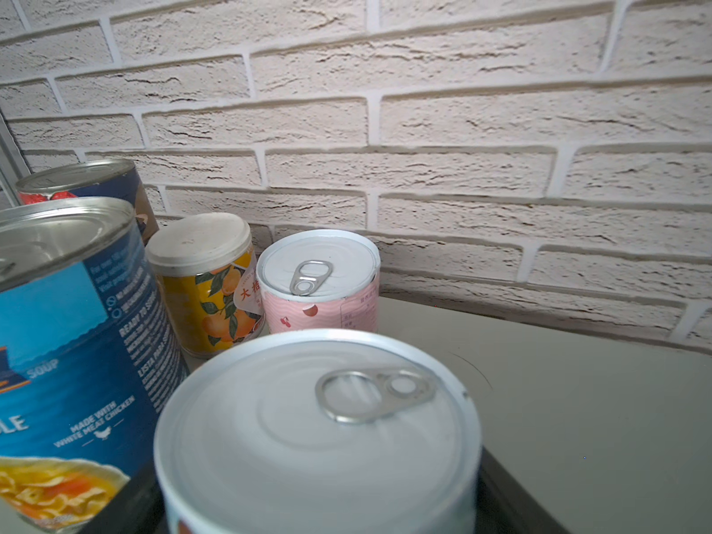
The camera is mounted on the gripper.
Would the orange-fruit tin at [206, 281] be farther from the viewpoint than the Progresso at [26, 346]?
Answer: Yes
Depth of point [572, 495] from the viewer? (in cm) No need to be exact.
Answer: 14 centimeters
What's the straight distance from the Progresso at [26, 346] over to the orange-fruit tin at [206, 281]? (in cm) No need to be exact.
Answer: 9 centimeters
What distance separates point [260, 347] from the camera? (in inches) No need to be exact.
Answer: 4 inches
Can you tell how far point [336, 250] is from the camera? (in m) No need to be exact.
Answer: 0.19 meters
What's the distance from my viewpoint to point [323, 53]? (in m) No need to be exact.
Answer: 0.29 meters
